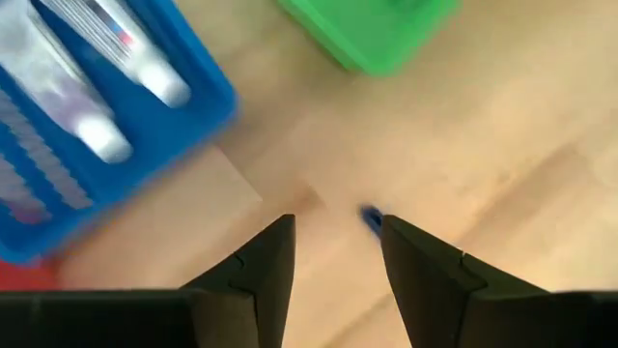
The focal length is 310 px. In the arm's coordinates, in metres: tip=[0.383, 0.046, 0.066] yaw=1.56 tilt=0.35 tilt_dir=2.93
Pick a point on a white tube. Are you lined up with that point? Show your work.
White tube: at (101, 18)
Going straight down, the gripper lands at: (320, 209)
Offset right in the image ≈ -0.108 m
Offset up in the image ≈ 0.096 m
Image right, in the arm's axes = (cos(yaw), sin(yaw)) = (cos(1.56), sin(1.56)) = (0.011, 1.000)
Image up, in the arm's axes = (-sin(yaw), cos(yaw)) = (-1.000, 0.011)
Move = offset right × image right + offset up × image up = -0.108 × (0.011, 1.000) + 0.096 × (-1.000, 0.011) = (-0.097, -0.107) m
Target = tip + move = (0.383, 0.046) + (-0.097, -0.107) = (0.286, -0.061) m
Length of the move = √((-0.097)² + (-0.107)²) = 0.144 m
Lined up (within 0.02 m)? 0.144 ≥ 0.02, so no
